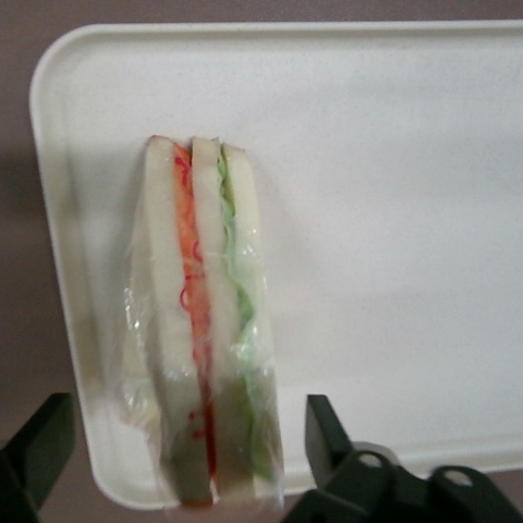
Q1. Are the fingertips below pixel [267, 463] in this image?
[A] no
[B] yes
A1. A

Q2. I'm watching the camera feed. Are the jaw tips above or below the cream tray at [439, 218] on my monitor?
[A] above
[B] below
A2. B

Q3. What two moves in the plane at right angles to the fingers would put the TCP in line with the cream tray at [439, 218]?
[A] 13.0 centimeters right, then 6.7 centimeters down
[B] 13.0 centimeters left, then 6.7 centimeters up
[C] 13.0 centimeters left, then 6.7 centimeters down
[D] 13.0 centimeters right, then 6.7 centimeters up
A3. D

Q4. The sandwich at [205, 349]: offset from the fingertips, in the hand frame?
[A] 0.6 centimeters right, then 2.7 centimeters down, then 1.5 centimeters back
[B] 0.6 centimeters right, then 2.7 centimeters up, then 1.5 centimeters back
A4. B

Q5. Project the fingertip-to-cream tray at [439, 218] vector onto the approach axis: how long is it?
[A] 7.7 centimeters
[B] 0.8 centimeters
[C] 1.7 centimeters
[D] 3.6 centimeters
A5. A

